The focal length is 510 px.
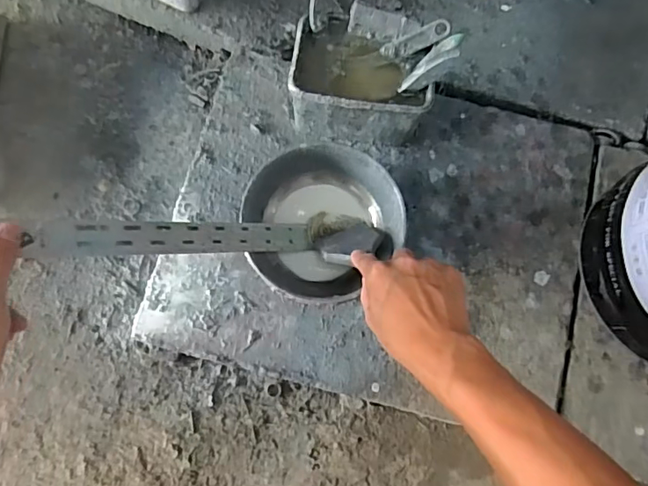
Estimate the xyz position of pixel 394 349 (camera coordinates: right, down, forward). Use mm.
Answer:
(56, 85, 410)

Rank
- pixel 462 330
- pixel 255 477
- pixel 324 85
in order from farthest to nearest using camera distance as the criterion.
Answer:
pixel 255 477
pixel 324 85
pixel 462 330

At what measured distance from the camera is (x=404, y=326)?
0.407 metres

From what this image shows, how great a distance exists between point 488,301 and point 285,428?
0.949 ft

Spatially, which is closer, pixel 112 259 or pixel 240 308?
pixel 240 308

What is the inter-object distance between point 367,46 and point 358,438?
1.514 ft

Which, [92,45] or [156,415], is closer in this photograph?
[156,415]

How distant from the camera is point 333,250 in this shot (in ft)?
1.767

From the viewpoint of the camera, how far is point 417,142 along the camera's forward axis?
24.94 inches

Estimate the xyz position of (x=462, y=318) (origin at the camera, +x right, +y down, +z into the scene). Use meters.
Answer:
(0.112, 0.061, 0.416)

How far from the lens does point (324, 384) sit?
0.570 metres

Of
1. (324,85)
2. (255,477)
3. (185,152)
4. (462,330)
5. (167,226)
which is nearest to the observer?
(462,330)

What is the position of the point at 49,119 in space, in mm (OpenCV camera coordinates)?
(-371, -167, 676)

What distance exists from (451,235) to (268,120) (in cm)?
26.7

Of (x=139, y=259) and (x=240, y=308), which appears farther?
(x=139, y=259)

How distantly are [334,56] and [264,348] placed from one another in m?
0.333

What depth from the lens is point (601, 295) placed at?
57.1 centimetres

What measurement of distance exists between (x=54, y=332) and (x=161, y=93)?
34.4 cm

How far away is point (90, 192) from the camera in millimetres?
664

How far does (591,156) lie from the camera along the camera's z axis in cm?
64.6

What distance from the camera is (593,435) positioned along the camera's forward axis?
573 mm

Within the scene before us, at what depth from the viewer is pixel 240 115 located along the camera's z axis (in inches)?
24.84

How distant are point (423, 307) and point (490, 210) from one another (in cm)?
25.9
